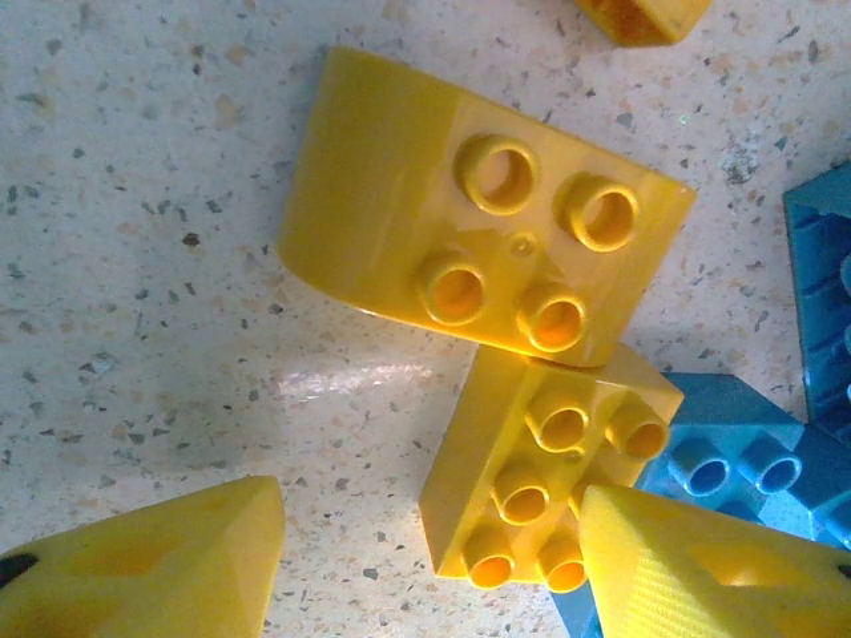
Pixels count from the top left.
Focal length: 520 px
required lateral move for the blue lego at (817, 205) ... right
vertical error from the gripper axis to the blue lego at (817, 205), wrist view (mm) ... up by 49
the yellow lego at (447, 213) distance from fingertips (mm) ... 54
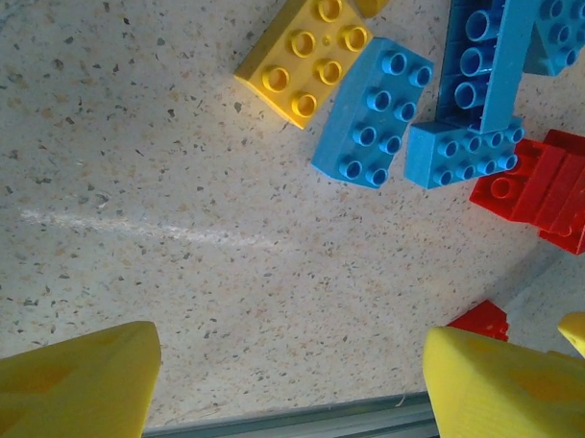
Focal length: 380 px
required lateral move for the studded blue brick at (379, 91) ... right
vertical error from the gripper axis to the studded blue brick at (379, 91), wrist view (mm) ... up by 45
the yellow lego at (316, 36) distance from fingertips (mm) ... 111
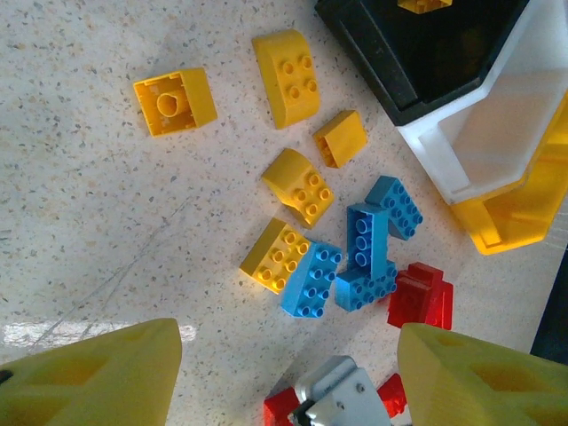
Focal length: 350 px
required lateral move for the studded blue brick at (389, 195) ... right
vertical error from the gripper axis to the yellow lego at (285, 59), wrist view (mm) ... up by 59
the yellow brick at (280, 248) distance from fingertips (mm) ... 165
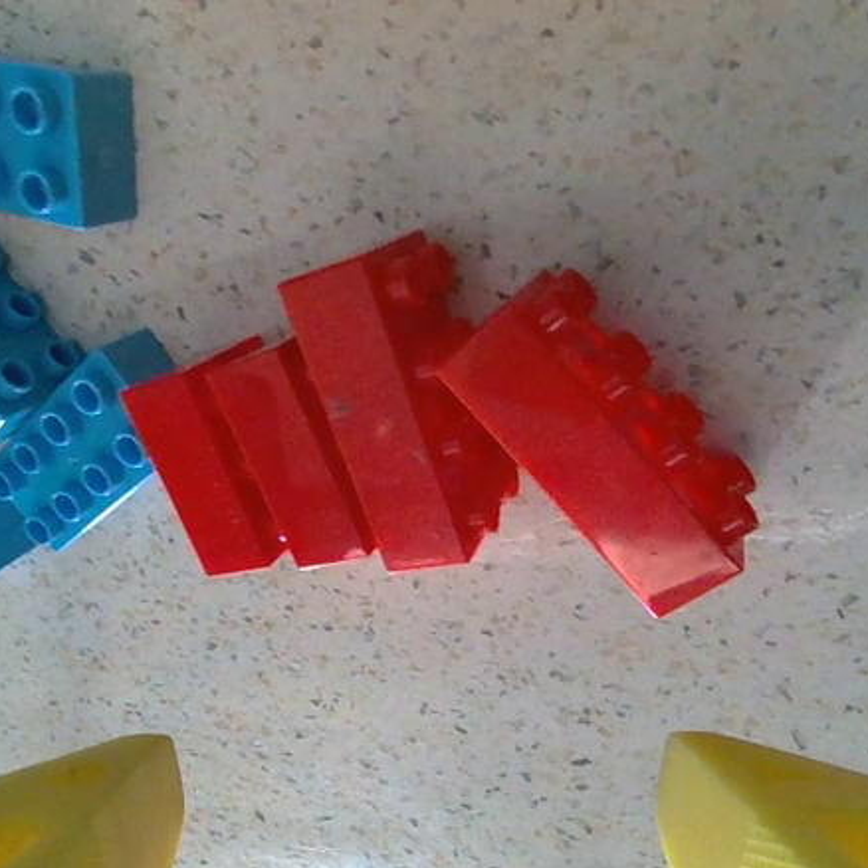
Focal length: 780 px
required lateral move for the red lego at (270, 405) ... left
vertical error from the gripper axis to the red lego at (270, 405), wrist view (mm) ... up by 17
the red block at (555, 387) distance from fingertips (mm) ... 70
